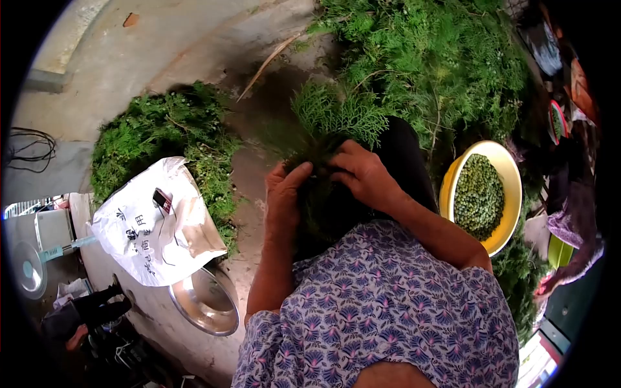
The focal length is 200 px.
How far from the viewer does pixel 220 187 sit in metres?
0.80

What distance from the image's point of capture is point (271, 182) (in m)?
0.30

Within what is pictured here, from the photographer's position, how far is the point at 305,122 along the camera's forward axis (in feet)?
0.89

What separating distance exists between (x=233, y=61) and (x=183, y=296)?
127.1 centimetres

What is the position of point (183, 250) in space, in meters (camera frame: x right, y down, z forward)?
(-0.475, 0.223, 0.638)

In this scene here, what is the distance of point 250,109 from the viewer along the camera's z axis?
0.81 metres

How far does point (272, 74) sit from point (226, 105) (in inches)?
10.08

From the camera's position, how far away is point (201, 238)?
73.2cm

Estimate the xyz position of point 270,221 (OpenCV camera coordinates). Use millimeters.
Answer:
(-52, 42, 288)

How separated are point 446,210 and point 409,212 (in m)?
0.45

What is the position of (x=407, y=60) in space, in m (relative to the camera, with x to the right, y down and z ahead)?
(0.358, -0.469, 0.524)

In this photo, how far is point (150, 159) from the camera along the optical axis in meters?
0.69

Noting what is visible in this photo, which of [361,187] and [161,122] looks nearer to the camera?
[361,187]

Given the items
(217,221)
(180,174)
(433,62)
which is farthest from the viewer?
(217,221)

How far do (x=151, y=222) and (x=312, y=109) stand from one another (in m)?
0.90

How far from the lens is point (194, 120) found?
2.361 ft

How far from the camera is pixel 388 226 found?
323 millimetres

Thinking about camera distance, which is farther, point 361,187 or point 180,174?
point 180,174

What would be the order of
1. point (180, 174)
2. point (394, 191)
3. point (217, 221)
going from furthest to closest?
1. point (217, 221)
2. point (180, 174)
3. point (394, 191)

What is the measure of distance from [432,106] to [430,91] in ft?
0.18

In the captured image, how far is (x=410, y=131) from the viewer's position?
0.34 metres

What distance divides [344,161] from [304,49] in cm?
76.2
